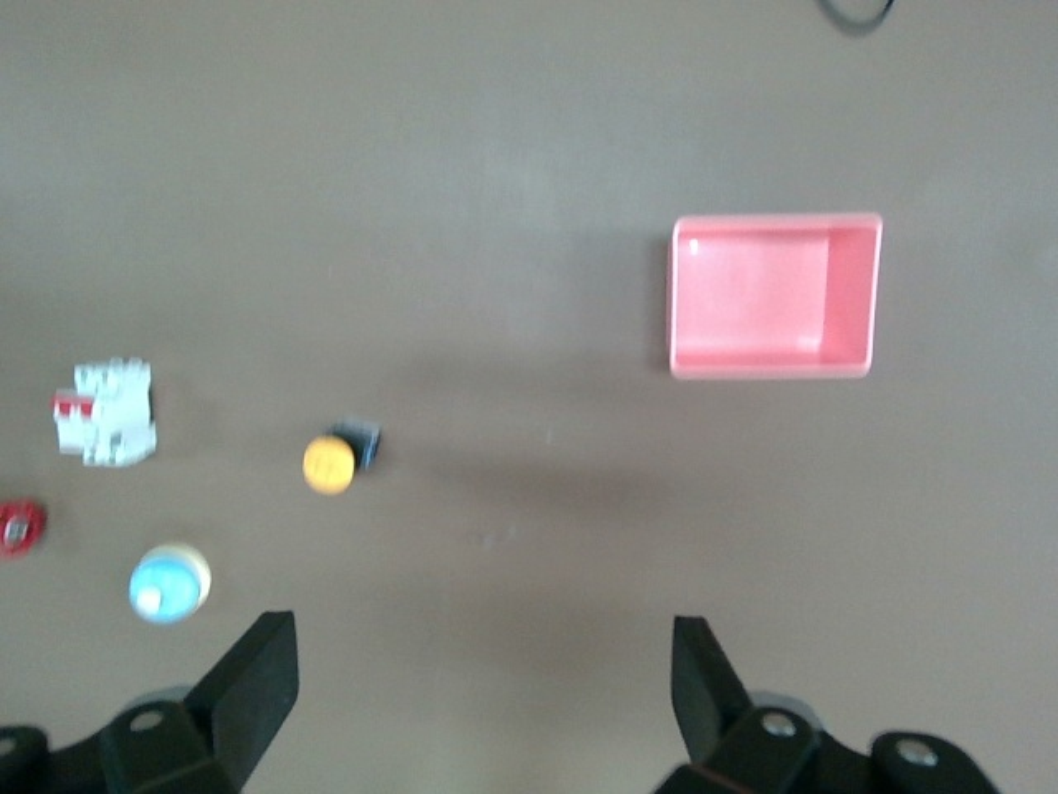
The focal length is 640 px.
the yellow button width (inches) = 1.6
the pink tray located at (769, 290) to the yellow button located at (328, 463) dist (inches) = 14.6
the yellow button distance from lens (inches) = 18.7
